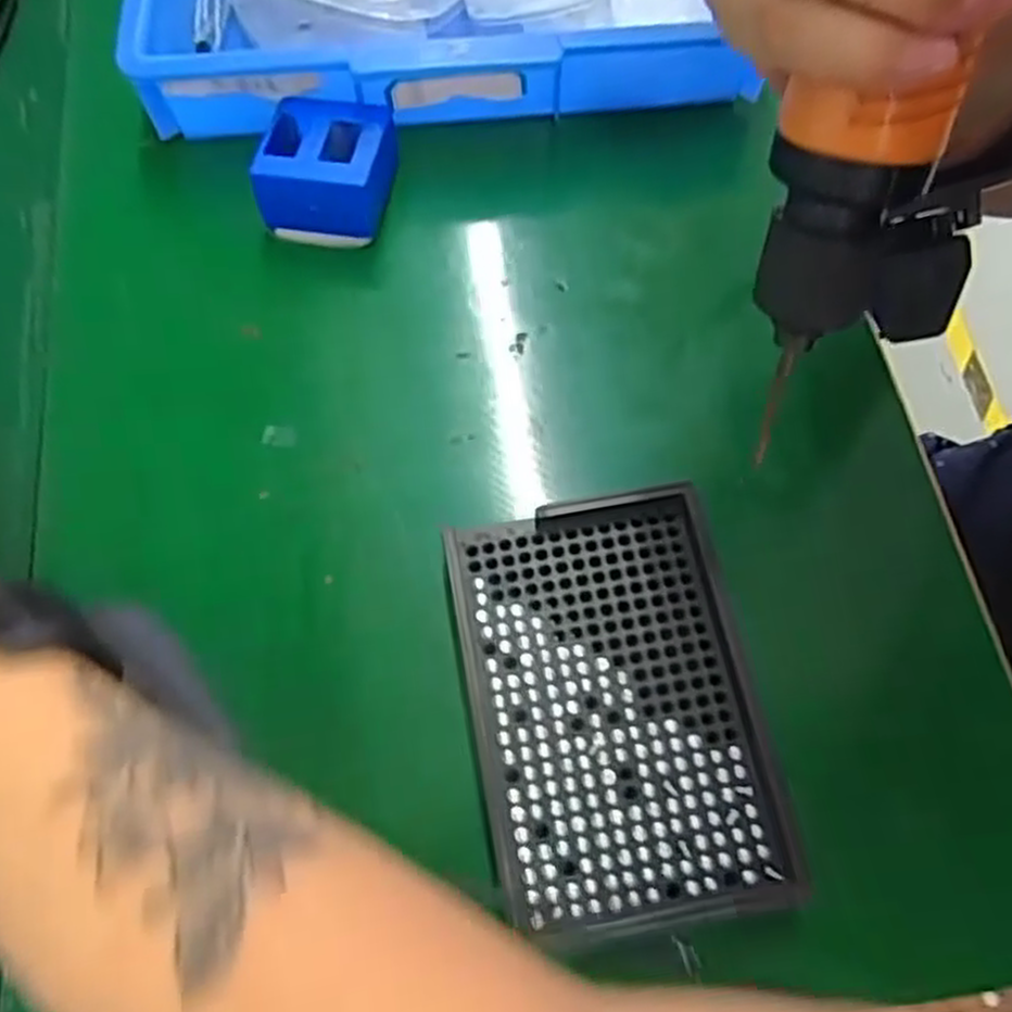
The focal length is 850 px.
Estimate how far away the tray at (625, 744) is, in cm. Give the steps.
Edge pixels: (571, 502), (655, 932)
Real size ≈ 14.6 cm
Size in pixels = √((655 - 571)² + (932 - 502)²) = 438 px
Depth = focal length · real size / size in pixels = 850 · 14.6 / 438 = 28.3 cm
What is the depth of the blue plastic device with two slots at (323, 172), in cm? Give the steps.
Edge pixels: (322, 99), (322, 246)
Real size ≈ 6.4 cm
Size in pixels = 246 - 99 = 147 px
Depth = focal length · real size / size in pixels = 850 · 6.4 / 147 = 37.0 cm
